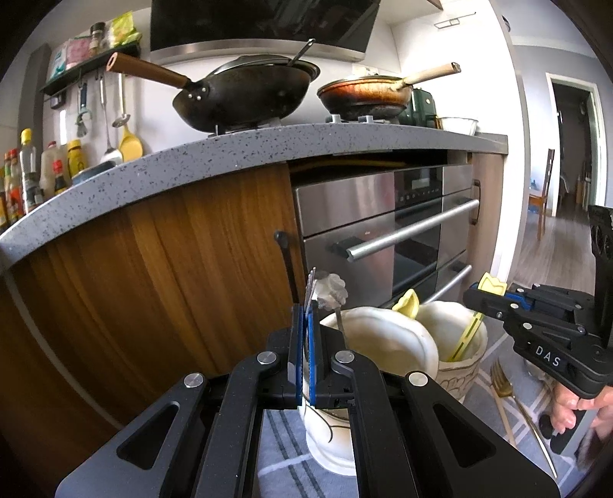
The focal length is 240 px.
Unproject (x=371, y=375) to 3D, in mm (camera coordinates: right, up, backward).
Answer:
(21, -40, -69)

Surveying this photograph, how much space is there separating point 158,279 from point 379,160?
18.87 inches

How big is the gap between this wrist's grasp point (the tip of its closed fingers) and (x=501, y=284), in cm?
16.1

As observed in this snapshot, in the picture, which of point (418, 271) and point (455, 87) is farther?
point (455, 87)

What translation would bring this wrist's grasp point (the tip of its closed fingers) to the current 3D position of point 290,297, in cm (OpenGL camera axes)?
(-2.4, -3.4, -23.7)

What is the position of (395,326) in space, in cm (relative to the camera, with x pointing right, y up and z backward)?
(5.8, -4.8, -14.2)

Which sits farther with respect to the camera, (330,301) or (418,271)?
(418,271)

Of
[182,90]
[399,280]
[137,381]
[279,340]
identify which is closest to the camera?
[279,340]

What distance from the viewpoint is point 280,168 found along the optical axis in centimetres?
29.5

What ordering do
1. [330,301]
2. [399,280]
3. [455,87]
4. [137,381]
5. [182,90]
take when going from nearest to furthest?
[330,301]
[137,381]
[182,90]
[399,280]
[455,87]

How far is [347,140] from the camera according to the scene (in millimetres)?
296

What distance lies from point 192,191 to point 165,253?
83 mm

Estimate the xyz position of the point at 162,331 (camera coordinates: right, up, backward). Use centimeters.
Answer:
(-20.6, -11.2, -27.8)

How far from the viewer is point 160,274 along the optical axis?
0.258m

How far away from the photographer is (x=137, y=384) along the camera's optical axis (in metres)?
0.274

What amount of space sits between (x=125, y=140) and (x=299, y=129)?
26.66 inches

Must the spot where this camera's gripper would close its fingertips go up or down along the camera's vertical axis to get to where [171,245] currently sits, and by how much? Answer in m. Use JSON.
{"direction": "up", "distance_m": 0.045}

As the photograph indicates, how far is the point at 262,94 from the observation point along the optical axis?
0.400 meters

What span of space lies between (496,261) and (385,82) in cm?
98.5

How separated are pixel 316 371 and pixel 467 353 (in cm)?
16.9

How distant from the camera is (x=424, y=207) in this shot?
0.476 m

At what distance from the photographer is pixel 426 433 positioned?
1.71 inches

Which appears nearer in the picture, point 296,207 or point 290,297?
point 296,207

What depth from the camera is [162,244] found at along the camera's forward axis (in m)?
0.249

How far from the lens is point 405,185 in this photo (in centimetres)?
42.2

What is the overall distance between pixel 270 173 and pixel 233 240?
10.0 cm

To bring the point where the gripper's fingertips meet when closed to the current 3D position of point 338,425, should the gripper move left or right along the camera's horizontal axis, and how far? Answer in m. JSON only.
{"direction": "right", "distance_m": 0.018}
